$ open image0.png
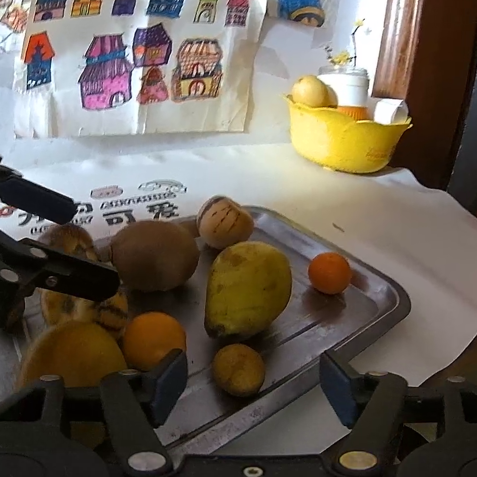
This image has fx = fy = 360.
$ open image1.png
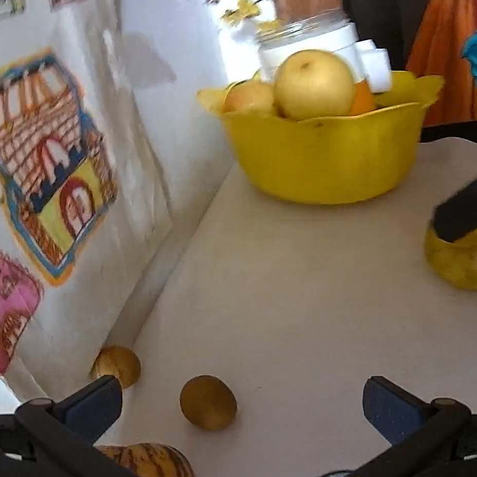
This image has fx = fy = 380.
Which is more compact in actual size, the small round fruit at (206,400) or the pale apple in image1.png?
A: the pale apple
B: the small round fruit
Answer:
B
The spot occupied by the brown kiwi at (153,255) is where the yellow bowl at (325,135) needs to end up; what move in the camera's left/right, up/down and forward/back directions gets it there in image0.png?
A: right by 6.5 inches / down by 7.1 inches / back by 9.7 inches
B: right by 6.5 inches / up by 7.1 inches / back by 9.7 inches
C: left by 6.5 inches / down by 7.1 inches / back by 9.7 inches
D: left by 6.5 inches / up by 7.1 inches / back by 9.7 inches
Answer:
C
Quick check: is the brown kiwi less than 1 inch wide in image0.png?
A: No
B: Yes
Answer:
A
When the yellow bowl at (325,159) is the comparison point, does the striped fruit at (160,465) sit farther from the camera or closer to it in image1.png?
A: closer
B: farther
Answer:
A
